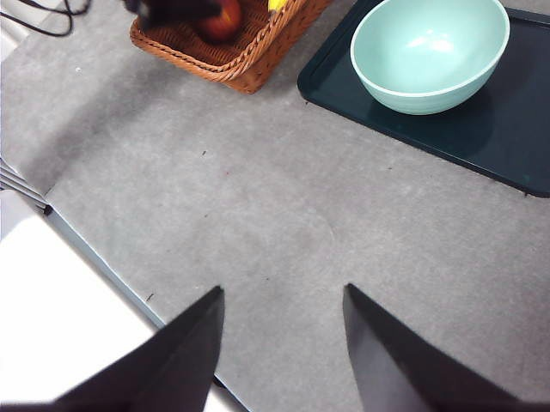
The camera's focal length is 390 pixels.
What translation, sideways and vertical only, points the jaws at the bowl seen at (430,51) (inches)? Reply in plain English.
Just 5.5 inches to the right and 2.9 inches up.
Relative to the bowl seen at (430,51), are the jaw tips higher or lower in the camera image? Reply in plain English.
The jaw tips are lower in the camera image.
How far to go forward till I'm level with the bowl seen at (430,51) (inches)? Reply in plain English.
11.5 inches more.
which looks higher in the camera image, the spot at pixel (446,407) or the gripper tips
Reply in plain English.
In the camera image, the gripper tips appear higher than the spot at pixel (446,407).
